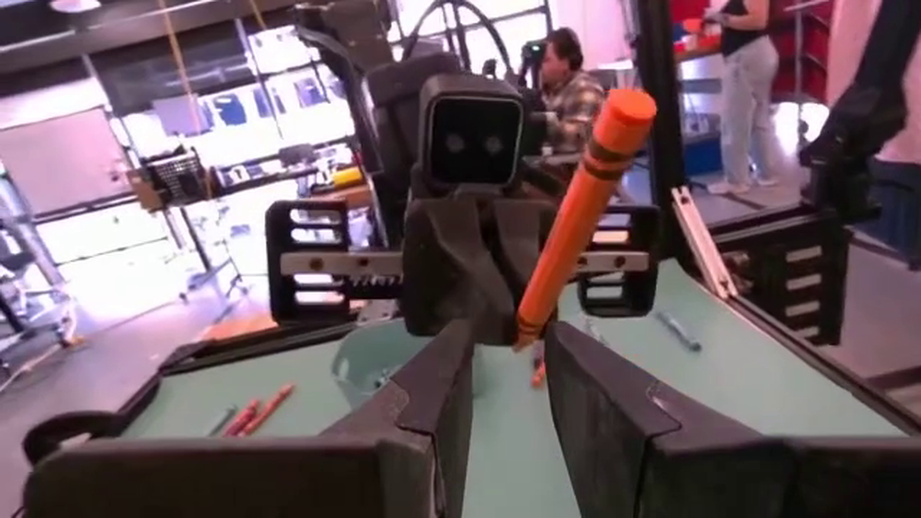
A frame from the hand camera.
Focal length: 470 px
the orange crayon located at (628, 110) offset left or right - right by 16 mm
